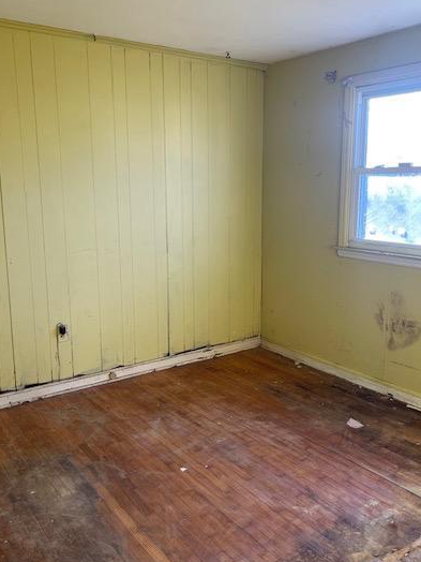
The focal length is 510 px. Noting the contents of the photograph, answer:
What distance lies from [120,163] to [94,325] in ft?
3.86

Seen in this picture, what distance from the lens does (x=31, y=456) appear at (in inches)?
109

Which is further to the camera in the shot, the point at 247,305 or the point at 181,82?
the point at 247,305

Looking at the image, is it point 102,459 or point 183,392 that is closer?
point 102,459

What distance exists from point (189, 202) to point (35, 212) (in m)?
1.22

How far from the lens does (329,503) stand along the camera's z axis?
7.80 ft

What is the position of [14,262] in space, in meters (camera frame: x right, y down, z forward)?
(-1.27, -0.12, 3.26)

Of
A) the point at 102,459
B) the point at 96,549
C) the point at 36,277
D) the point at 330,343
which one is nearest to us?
the point at 96,549

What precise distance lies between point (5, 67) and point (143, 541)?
2743 millimetres

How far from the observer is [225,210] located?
4239 millimetres

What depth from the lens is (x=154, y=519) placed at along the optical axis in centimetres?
225

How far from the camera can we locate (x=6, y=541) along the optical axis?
210 cm

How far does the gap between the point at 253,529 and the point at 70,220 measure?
2.25 metres

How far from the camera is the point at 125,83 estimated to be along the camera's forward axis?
139 inches

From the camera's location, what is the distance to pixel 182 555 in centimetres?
204

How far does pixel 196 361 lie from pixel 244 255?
101 cm

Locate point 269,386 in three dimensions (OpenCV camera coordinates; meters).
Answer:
(0.43, 0.78, 3.76)

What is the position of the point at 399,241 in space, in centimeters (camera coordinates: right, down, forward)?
(127, -26, 345)

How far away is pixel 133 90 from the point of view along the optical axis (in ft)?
11.7

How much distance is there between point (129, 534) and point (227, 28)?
2.89m

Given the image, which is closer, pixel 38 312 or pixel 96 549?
pixel 96 549

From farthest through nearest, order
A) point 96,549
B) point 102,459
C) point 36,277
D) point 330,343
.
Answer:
point 330,343 → point 36,277 → point 102,459 → point 96,549

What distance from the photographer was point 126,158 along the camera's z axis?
362 cm
